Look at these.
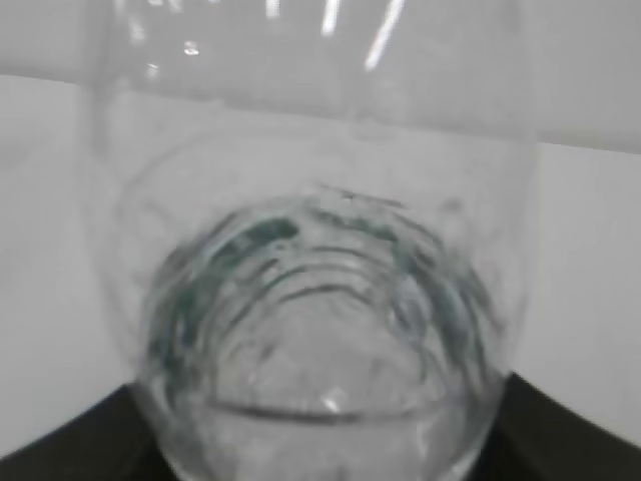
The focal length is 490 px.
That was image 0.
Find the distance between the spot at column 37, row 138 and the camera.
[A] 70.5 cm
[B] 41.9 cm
[B] 41.9 cm
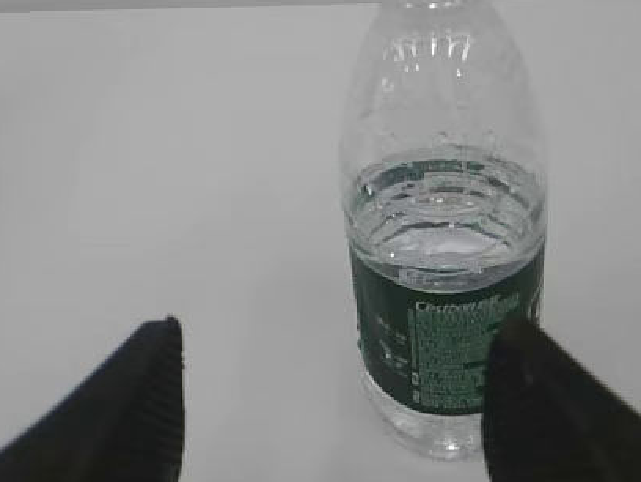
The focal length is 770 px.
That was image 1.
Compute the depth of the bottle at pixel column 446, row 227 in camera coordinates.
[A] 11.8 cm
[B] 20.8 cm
[B] 20.8 cm
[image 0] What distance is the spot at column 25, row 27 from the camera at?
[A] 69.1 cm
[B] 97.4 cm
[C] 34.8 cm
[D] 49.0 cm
[D] 49.0 cm
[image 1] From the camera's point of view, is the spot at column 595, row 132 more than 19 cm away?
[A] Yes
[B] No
[A] Yes
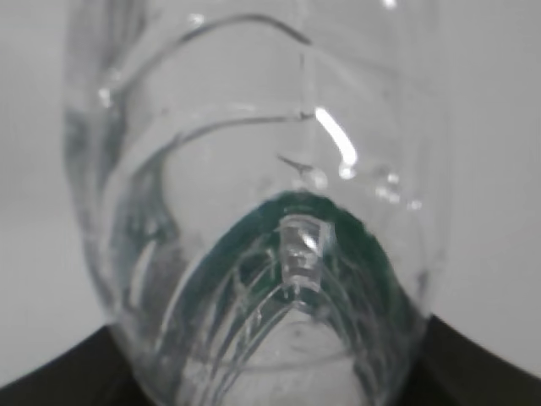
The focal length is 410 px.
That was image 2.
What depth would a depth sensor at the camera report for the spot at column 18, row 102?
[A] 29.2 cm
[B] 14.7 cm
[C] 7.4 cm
[A] 29.2 cm
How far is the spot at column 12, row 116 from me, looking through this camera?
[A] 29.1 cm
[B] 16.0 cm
[A] 29.1 cm
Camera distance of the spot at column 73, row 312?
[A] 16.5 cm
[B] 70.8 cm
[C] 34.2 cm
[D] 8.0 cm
[C] 34.2 cm
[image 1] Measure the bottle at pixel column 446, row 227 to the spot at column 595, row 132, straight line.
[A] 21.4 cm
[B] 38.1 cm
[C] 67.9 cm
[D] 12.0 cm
[A] 21.4 cm
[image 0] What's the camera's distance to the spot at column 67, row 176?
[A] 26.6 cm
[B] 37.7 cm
[B] 37.7 cm
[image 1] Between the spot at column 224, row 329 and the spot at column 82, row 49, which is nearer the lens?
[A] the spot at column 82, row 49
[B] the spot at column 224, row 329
[B] the spot at column 224, row 329
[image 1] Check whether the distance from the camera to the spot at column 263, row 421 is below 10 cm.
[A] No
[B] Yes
[A] No
